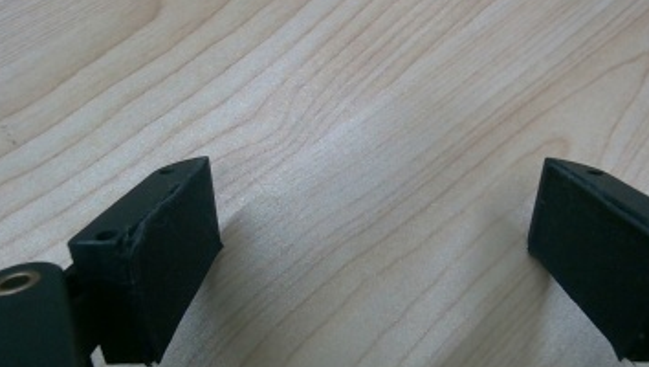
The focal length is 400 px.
### Does the surface at (336, 83) lie beyond 200 millimeters of the camera? Return JSON.
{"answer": false}

### Does the surface at (466, 133) lie beyond 300 millimeters of the camera? Return JSON.
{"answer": false}

### Does the surface at (582, 265) lie beyond 150 millimeters of the camera? Return JSON.
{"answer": false}

### Does the surface at (11, 72) lie beyond 70 millimeters of the camera? Return JSON.
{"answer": true}

### Does the surface at (484, 63) lie beyond 200 millimeters of the camera? Return JSON.
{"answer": false}

